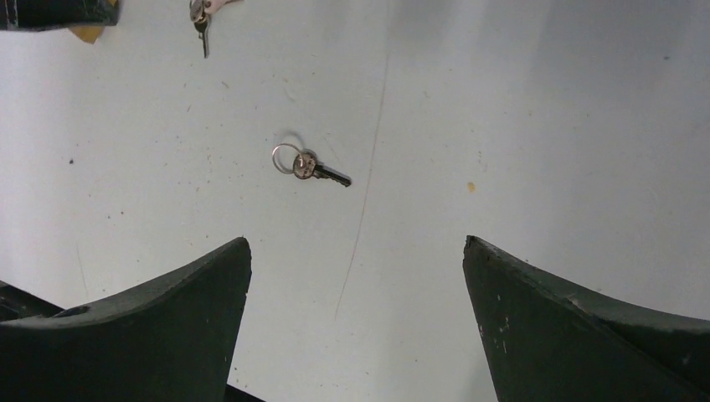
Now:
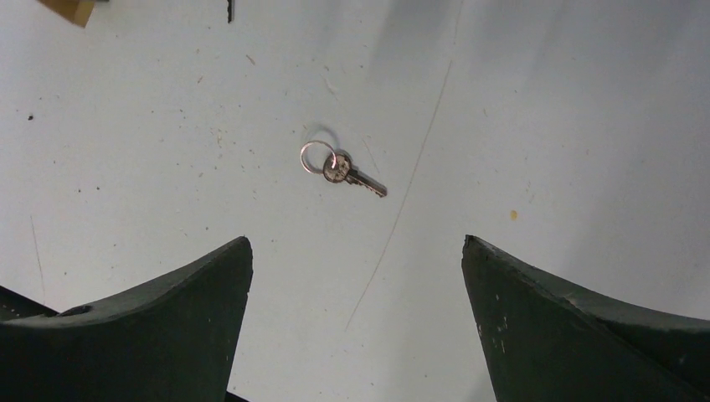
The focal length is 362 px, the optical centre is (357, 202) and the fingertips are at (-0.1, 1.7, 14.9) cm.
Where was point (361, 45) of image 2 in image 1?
[310, 55]
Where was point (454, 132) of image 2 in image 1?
[401, 117]
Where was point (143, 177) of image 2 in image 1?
[154, 198]
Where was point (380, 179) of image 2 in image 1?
[344, 170]
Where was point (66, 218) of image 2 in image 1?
[101, 241]
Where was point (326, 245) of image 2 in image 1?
[305, 238]
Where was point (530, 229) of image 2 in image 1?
[489, 198]
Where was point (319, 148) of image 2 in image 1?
[287, 150]
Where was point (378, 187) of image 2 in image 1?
[342, 178]
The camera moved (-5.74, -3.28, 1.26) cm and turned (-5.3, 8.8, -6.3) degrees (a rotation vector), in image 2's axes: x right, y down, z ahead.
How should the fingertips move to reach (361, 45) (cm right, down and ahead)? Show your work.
Match in image 1: (310, 55)
Lens distortion: small
With the camera's turn undone = (310, 55) rotated by (5.3, -8.8, 6.3) degrees = (268, 1)
Parallax in x = 268 − 361 = -93 px
Pixels from centre = 268 − 357 = -89 px
Depth = (focal length × move right − pixels from centre × move ahead) ÷ parallax = (362 × (-5.74) − (-89) × 1.26) ÷ (-93) = (-2077.88 − (-112.14)) ÷ (-93) = -1965.74 ÷ (-93) = 21.1 cm
Right of the camera = (x − centre x) × depth ÷ focal length = (361 − 357) × 21.1 ÷ 362 = 0.2 cm
Down from the camera = (y − centre y) × depth ÷ focal length = (45 − 202) × 21.1 ÷ 362 = -9.2 cm
Offset = (right, down, depth) − fingertips = (0.2, -9.2, 21.1) − (-0.1, 1.7, 14.9) = (0.3, -10.9, 6.2) cm
Is that point where the fingertips would close? no
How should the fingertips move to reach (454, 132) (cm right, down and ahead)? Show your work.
Match in image 1: (401, 117)
Lens distortion: small
With the camera's turn undone = (401, 117) rotated by (5.3, -8.8, 6.3) degrees = (357, 84)
Parallax in x = 357 − 454 = -97 px
Pixels from centre = 357 − 357 = 0 px
Depth = (focal length × move right − pixels from centre × move ahead) ÷ parallax = (362 × (-5.74) − 0 × 1.26) ÷ (-97) = (-2077.88 − 0) ÷ (-97) = -2077.88 ÷ (-97) = 21.4 cm
Right of the camera = (x − centre x) × depth ÷ focal length = (454 − 357) × 21.4 ÷ 362 = 5.7 cm
Down from the camera = (y − centre y) × depth ÷ focal length = (132 − 202) × 21.4 ÷ 362 = -4.1 cm
Offset = (right, down, depth) − fingertips = (5.7, -4.1, 21.4) − (-0.1, 1.7, 14.9) = (5.8, -5.8, 6.5) cm
Is that point where the fingertips would close? no
